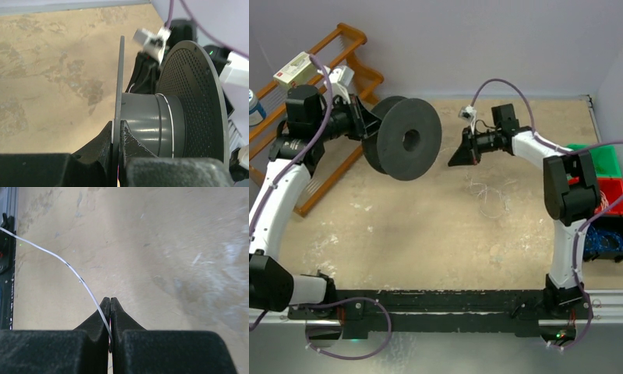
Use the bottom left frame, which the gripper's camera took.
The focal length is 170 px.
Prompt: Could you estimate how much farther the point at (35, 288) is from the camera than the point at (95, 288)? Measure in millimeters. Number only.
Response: 87

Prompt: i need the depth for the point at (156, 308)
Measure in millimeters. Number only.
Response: 227

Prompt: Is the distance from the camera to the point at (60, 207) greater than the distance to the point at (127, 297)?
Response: yes

